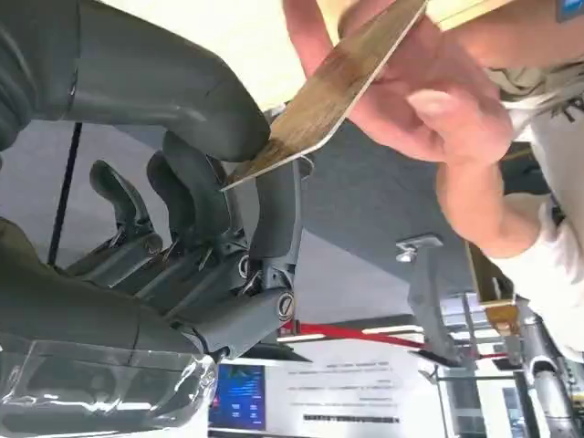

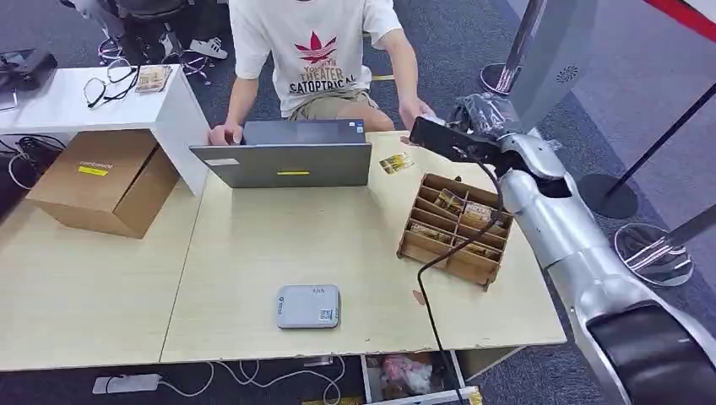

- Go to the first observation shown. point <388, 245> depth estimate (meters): 3.42
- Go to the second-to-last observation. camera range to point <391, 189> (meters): 2.52
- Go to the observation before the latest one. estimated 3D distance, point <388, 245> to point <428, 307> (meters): 0.59
